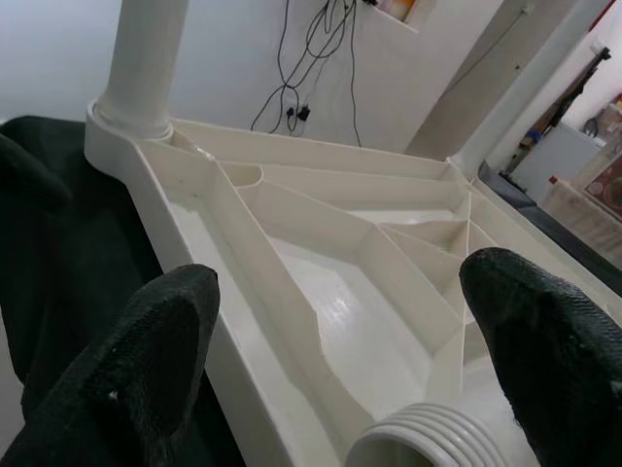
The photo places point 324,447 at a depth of 0.18 m.
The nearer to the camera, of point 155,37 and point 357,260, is point 155,37.
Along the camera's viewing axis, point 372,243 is 0.33 m out.
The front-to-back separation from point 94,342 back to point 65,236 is 0.17 m.
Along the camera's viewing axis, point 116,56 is 0.26 m out.
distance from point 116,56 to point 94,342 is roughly 0.25 m
